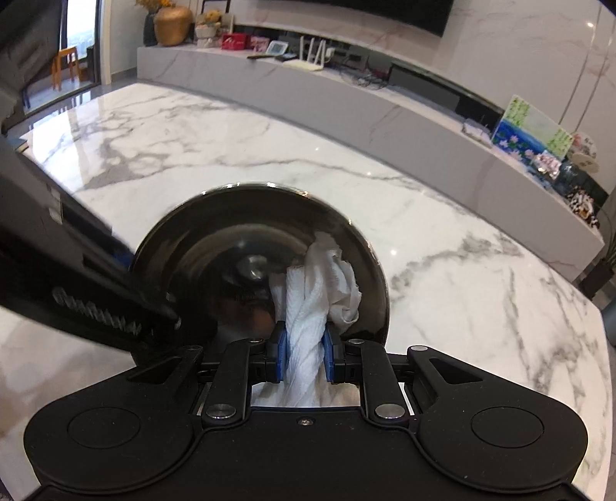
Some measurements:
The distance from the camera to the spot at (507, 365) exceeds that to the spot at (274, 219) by 9.2 centimeters.
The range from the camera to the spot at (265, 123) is 44.3 centimeters.
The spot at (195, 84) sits 156.6 centimeters from the camera.
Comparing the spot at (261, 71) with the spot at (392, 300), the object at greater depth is the spot at (261, 71).
